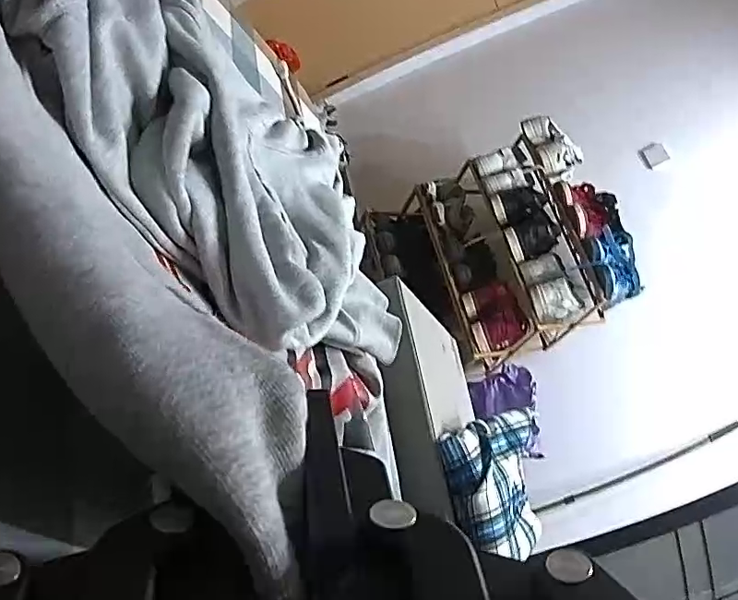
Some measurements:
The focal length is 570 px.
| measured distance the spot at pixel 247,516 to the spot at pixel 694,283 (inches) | 75.3 |
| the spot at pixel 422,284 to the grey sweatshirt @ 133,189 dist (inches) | 61.5 |
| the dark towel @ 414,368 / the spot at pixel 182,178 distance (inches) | Not found. |
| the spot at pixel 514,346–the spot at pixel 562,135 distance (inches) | 27.6 |
